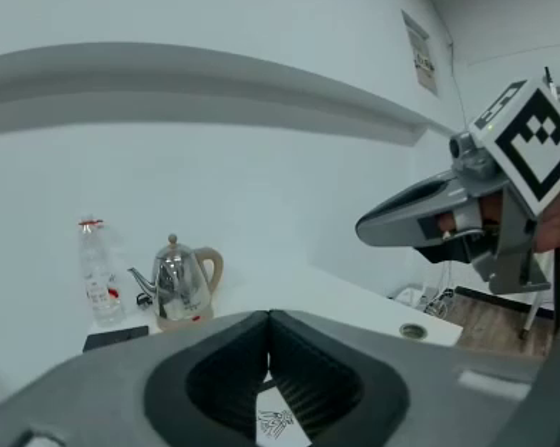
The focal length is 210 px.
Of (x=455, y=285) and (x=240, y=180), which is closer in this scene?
(x=240, y=180)

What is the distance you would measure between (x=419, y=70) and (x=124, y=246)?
5.943 ft

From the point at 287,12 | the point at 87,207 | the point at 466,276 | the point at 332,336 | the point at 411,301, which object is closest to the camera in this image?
the point at 332,336

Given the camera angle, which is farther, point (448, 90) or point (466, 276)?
point (466, 276)

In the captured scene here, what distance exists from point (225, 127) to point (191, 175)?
0.19 m

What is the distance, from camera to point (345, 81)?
67.7cm

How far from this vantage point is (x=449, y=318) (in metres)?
1.42

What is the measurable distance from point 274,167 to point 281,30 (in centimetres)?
45.7

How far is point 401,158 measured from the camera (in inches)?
46.26

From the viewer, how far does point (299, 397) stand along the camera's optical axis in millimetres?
86

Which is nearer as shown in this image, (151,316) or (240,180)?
(151,316)

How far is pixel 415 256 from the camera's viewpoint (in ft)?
4.50

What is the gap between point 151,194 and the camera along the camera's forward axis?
1.825 feet

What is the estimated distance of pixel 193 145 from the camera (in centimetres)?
59.5

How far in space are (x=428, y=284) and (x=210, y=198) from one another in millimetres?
1708

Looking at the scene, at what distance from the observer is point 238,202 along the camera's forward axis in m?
0.70

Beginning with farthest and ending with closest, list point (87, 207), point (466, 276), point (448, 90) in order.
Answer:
point (466, 276)
point (448, 90)
point (87, 207)

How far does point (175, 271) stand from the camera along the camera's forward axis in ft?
1.58

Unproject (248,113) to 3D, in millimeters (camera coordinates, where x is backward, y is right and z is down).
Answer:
(-669, -104, -374)

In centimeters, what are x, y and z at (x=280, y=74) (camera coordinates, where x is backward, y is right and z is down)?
(-61.0, 0.4, -48.4)

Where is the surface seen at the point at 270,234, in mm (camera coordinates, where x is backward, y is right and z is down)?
(-771, -36, 39)

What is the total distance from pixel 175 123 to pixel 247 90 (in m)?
0.27

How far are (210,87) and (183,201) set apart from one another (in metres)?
0.38
